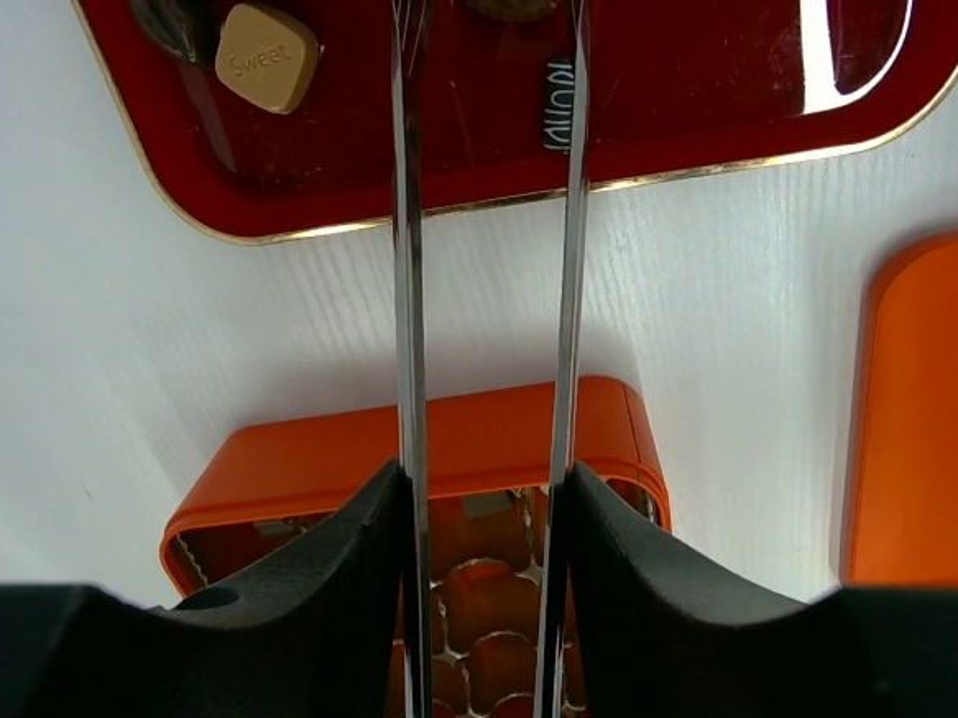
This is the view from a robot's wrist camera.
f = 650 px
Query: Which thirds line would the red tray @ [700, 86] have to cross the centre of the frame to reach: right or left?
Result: left
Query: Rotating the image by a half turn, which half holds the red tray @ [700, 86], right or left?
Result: left
